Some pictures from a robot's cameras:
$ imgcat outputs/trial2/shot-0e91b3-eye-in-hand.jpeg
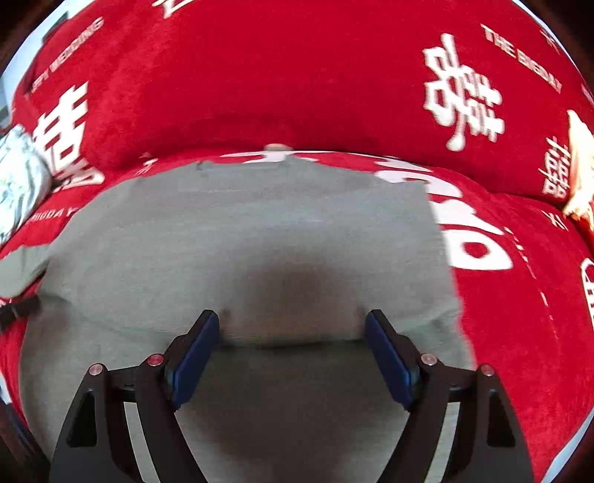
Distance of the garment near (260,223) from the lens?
199 mm, roughly.

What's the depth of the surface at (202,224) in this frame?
Estimated at 201 mm.

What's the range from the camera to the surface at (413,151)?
Depth: 301 mm.

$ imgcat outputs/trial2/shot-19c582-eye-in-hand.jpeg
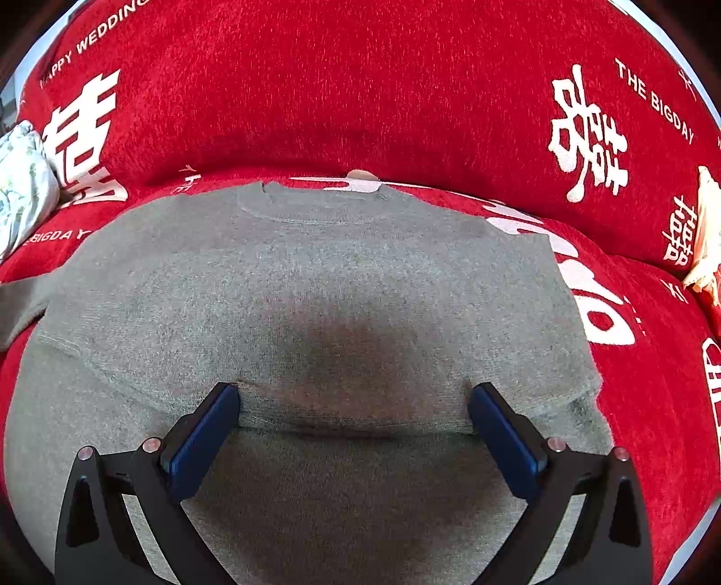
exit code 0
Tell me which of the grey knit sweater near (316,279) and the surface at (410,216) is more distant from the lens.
The surface at (410,216) sits farther back.

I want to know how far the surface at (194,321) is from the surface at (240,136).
254 mm

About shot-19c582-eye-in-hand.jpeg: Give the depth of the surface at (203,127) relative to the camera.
Roughly 253 mm from the viewpoint.

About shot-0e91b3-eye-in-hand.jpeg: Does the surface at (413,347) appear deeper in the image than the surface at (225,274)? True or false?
false

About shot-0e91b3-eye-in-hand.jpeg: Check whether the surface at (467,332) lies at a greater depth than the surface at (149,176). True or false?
false

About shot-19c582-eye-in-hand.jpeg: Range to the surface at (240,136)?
It's 269 mm away.

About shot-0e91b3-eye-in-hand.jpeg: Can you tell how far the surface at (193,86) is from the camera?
I'd say 244 mm.

